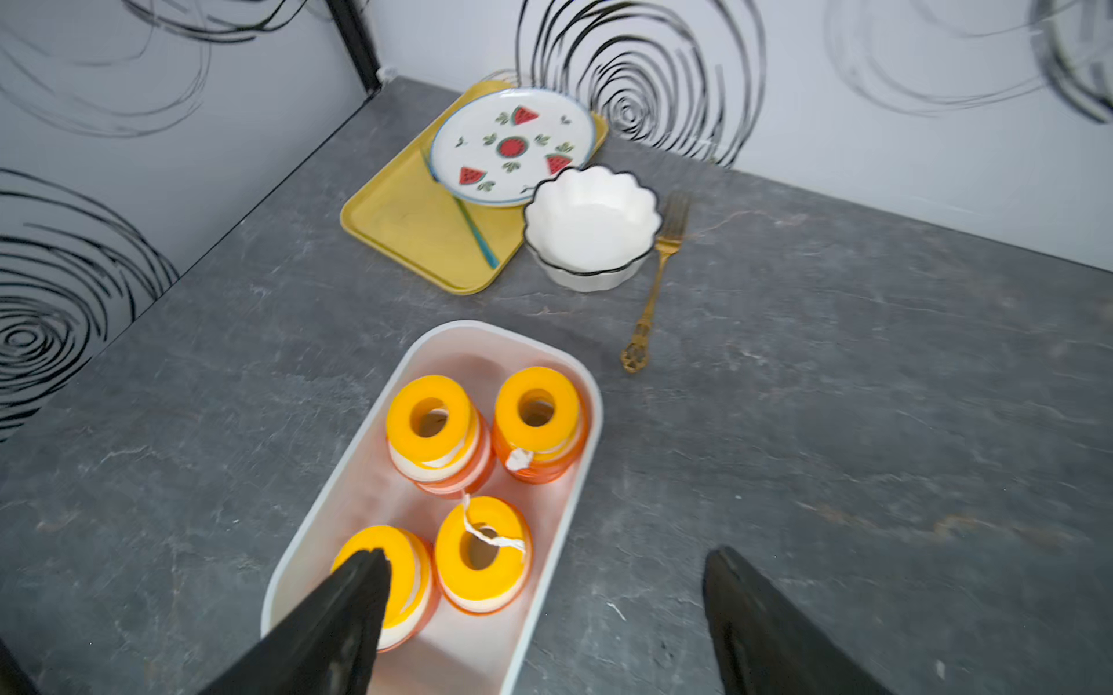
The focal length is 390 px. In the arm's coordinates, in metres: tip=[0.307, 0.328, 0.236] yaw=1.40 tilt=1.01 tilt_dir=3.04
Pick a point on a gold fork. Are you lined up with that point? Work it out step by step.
Gold fork: pixel (635, 355)
Where the gripper would land if it went straight down: (578, 586)
Error right in the image ≈ 0.059 m
Error up in the image ≈ 0.176 m
Image right, in the arm's axes = (cos(yaw), sin(yaw)) = (cos(1.40), sin(1.40)) = (0.170, 0.985)
Image up, in the arm's axes = (-sin(yaw), cos(yaw)) = (-0.985, 0.170)
Move = error right * image right + error up * image up = 0.059 * (0.170, 0.985) + 0.176 * (-0.985, 0.170) = (-0.163, 0.088) m
Goal = tip + move = (0.307, 0.328) + (-0.163, 0.088) = (0.144, 0.416) m
Length of the move = sqrt((-0.163)^2 + 0.088^2) = 0.185 m
Lined up (within 0.02 m)? 0.185 >= 0.02, so no
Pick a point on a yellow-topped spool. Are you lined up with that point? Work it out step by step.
Yellow-topped spool: pixel (484, 573)
Where the gripper would land if it went straight down: (578, 586)
Error right in the image ≈ -0.059 m
Error up in the image ≈ 0.006 m
Image right, in the arm's axes = (cos(yaw), sin(yaw)) = (cos(1.40), sin(1.40)) = (0.170, 0.985)
Image up, in the arm's axes = (-sin(yaw), cos(yaw)) = (-0.985, 0.170)
Move = error right * image right + error up * image up = -0.059 * (0.170, 0.985) + 0.006 * (-0.985, 0.170) = (-0.016, -0.057) m
Goal = tip + move = (0.307, 0.328) + (-0.016, -0.057) = (0.291, 0.271) m
Length of the move = sqrt((-0.016)^2 + (-0.057)^2) = 0.059 m
Lined up (within 0.02 m)? 0.059 >= 0.02, so no
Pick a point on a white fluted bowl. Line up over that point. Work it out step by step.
White fluted bowl: pixel (593, 220)
Where the gripper would land if it went straight down: (578, 586)
Error right in the image ≈ 0.028 m
Error up in the image ≈ 0.331 m
Image right, in the arm's axes = (cos(yaw), sin(yaw)) = (cos(1.40), sin(1.40)) = (0.170, 0.985)
Image up, in the arm's axes = (-sin(yaw), cos(yaw)) = (-0.985, 0.170)
Move = error right * image right + error up * image up = 0.028 * (0.170, 0.985) + 0.331 * (-0.985, 0.170) = (-0.321, 0.084) m
Goal = tip + move = (0.307, 0.328) + (-0.321, 0.084) = (-0.014, 0.412) m
Length of the move = sqrt((-0.321)^2 + 0.084^2) = 0.332 m
Lined up before moving (within 0.02 m)? 0.332 >= 0.02, so no
